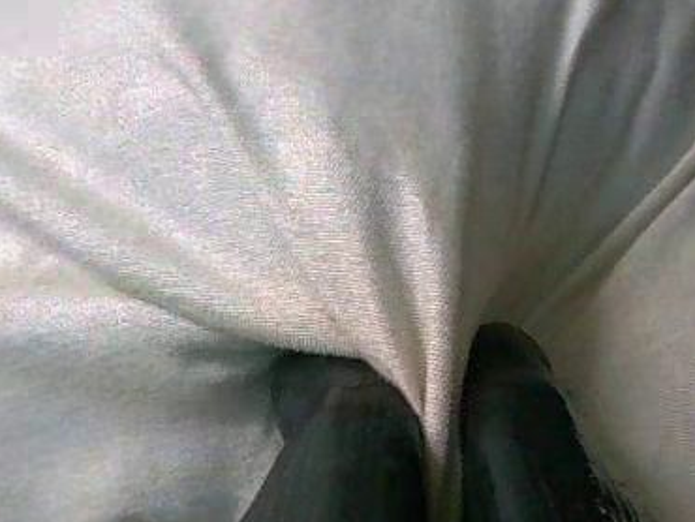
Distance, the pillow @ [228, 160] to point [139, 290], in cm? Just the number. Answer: 1.9
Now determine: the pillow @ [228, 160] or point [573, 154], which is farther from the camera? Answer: point [573, 154]
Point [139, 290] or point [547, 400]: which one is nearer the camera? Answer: point [547, 400]
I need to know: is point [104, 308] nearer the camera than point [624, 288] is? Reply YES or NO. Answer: YES.
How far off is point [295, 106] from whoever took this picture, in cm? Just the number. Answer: 9.0
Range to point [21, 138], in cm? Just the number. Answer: 10.3
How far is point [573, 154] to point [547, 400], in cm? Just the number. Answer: 5.1
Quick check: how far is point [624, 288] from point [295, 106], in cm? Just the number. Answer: 6.1
